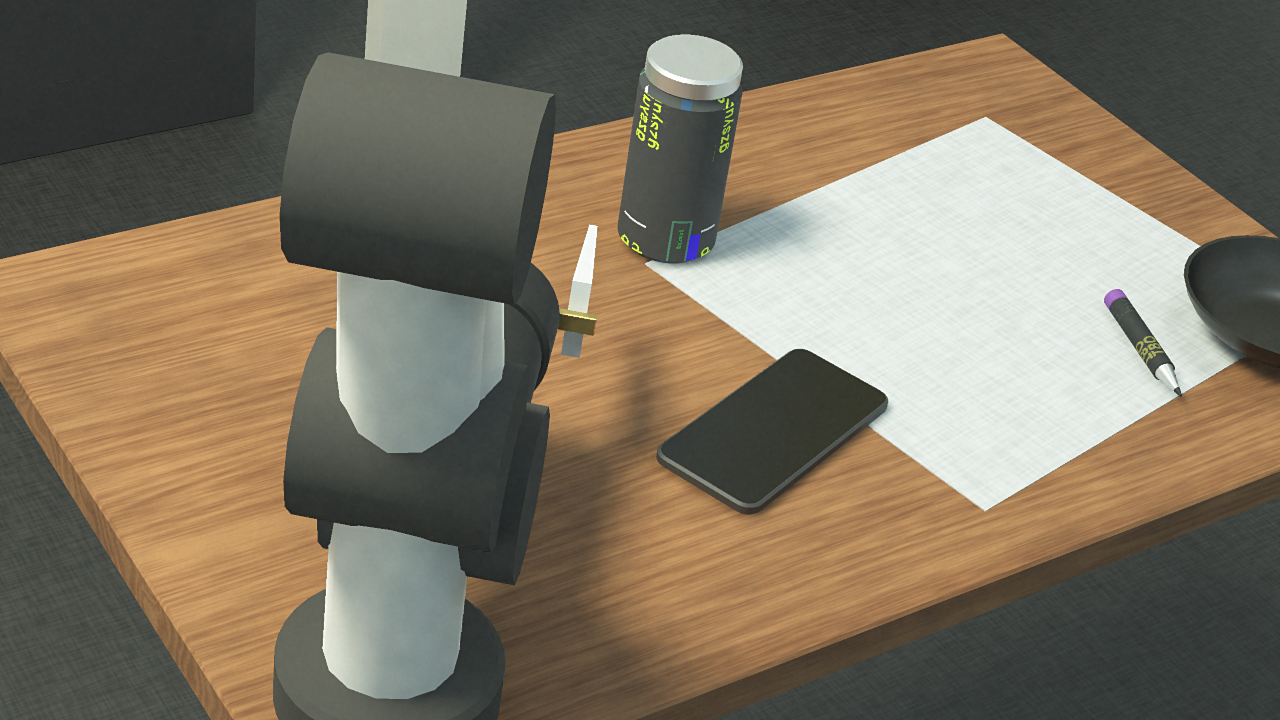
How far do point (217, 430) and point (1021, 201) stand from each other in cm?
62.8

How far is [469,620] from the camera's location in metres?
1.15

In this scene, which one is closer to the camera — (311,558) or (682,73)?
(311,558)

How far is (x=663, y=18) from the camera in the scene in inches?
131.05

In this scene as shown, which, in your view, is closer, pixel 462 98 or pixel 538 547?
pixel 462 98

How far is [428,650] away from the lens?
108.8 centimetres

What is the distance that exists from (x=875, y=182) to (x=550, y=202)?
9.58 inches

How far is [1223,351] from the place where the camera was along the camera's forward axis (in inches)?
58.79

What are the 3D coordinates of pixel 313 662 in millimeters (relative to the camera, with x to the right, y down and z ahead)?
(-163, 151, 1113)

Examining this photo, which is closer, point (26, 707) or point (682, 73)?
point (682, 73)

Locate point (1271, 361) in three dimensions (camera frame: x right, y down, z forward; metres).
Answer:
(0.412, 0.001, 1.453)

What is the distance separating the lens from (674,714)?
117.9 cm

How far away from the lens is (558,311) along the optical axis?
1.25 metres

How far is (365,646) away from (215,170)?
186.1 centimetres

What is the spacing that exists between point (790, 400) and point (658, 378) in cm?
8.4

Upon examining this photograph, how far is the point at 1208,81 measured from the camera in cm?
339.2

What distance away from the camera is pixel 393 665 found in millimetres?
1087
